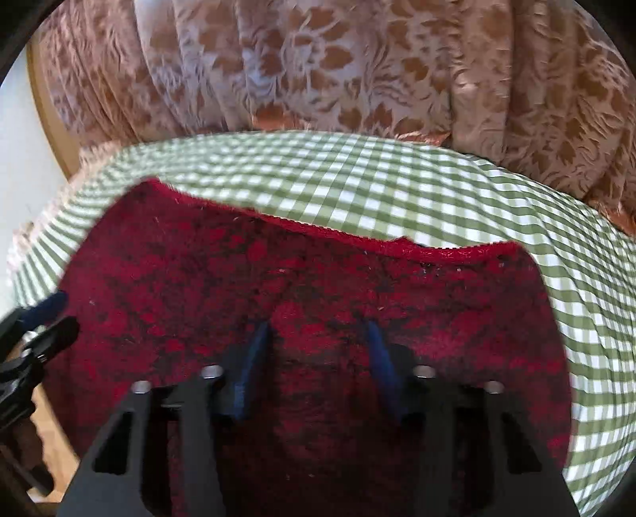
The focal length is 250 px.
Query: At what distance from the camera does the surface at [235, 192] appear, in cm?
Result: 27.9 centimeters
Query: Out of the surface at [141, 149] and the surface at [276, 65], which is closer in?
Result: the surface at [276, 65]
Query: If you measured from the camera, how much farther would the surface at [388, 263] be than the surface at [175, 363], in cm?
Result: 3.8 centimeters
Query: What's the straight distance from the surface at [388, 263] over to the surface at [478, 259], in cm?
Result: 6.4 centimeters
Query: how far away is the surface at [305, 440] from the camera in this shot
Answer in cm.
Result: 8.8 centimeters
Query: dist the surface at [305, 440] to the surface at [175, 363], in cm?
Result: 7.6 centimeters
